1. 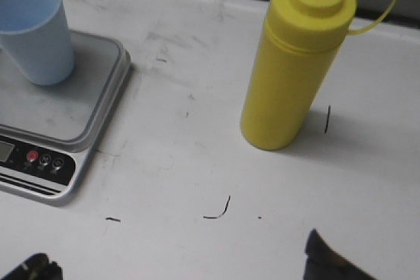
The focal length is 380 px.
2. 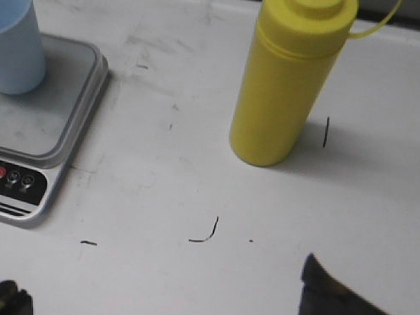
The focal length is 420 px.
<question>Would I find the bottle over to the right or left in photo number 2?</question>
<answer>Right</answer>
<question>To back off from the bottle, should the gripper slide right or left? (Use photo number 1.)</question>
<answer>Left</answer>
